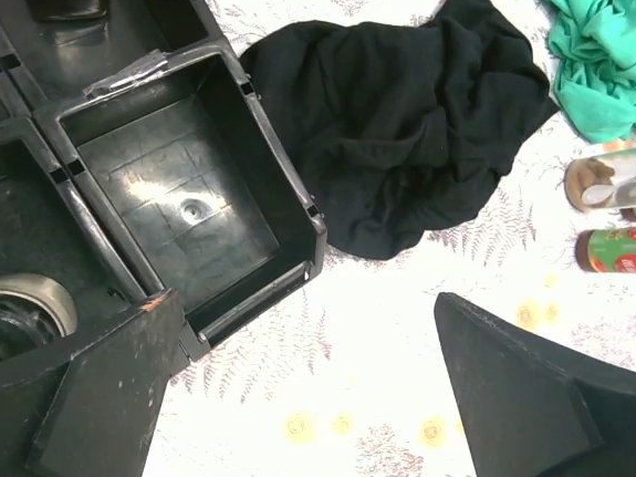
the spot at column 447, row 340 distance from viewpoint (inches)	5.3
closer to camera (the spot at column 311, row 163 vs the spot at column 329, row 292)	spot at column 311, row 163
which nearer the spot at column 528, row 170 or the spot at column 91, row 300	spot at column 91, row 300
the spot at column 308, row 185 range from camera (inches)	13.7
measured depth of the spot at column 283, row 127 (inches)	12.6
